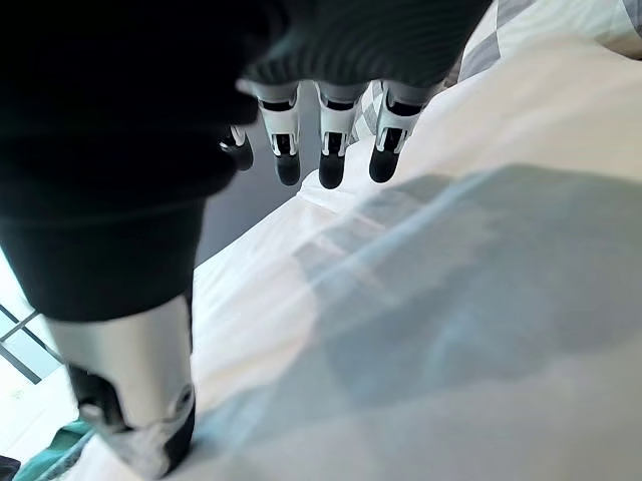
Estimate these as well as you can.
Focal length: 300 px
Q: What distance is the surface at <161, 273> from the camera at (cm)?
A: 6.1 centimeters
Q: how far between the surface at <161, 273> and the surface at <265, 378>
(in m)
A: 0.084 meters
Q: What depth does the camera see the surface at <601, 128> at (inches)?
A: 5.1 inches
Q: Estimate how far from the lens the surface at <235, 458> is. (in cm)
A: 10.3 centimeters
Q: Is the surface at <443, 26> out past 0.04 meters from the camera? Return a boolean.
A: true
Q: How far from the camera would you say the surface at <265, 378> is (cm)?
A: 12.8 centimeters
